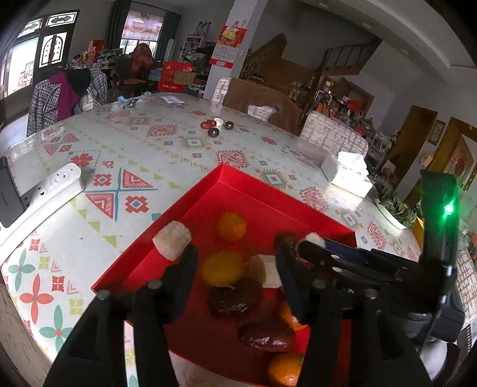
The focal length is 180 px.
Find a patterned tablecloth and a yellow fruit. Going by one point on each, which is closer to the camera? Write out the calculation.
Patterned tablecloth: pixel (149, 149), depth: about 30.5 cm
Yellow fruit: pixel (222, 268), depth: about 14.6 cm
Depths: 14.6 < 30.5
Closer to the camera: yellow fruit
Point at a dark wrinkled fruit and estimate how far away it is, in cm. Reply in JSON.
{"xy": [234, 296], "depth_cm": 13.5}
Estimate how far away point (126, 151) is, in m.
0.280
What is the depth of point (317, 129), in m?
0.836
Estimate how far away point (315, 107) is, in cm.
220.1
